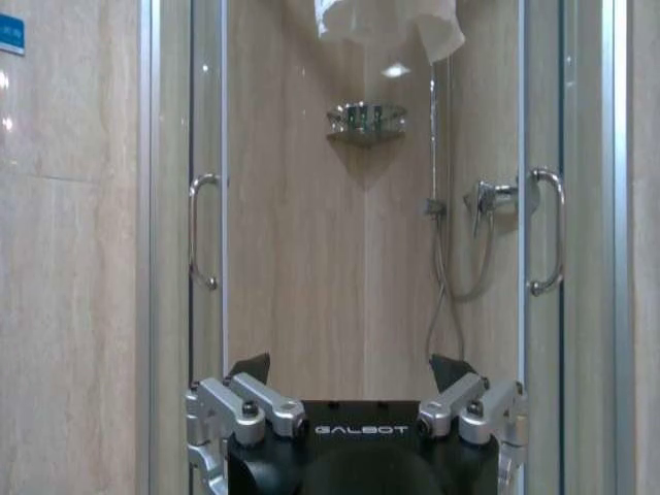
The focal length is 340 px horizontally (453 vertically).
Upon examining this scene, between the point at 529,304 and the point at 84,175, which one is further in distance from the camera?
the point at 84,175

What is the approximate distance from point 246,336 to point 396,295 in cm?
57.1

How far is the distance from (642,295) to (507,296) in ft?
0.98

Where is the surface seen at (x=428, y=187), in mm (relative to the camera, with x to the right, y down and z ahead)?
(345, -178, 1211)

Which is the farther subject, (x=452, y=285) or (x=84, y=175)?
(x=452, y=285)

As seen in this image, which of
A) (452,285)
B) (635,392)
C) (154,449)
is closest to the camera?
(635,392)

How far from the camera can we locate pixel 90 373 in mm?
847

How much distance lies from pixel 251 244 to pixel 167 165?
312 millimetres

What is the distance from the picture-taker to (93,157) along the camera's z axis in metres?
0.85

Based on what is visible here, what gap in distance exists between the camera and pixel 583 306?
843 mm

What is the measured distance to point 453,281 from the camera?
112.9 centimetres

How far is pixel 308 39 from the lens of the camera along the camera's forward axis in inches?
49.80

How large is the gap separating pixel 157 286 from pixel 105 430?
0.30 m

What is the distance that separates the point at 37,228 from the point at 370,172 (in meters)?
1.09

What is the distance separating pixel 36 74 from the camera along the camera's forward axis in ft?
2.60

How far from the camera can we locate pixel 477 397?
0.16 meters

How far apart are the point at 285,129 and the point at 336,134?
22.5 cm

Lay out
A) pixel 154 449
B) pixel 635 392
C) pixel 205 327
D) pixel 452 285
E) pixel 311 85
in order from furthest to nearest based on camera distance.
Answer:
pixel 311 85, pixel 452 285, pixel 154 449, pixel 635 392, pixel 205 327

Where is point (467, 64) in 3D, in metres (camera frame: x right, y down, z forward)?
(0.446, -0.466, 1.104)

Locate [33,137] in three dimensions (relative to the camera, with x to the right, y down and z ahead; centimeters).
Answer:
(-70.4, -20.3, 78.6)

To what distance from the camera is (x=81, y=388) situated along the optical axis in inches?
32.95

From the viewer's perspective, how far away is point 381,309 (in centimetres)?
135.9

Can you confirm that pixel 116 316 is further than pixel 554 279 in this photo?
Yes
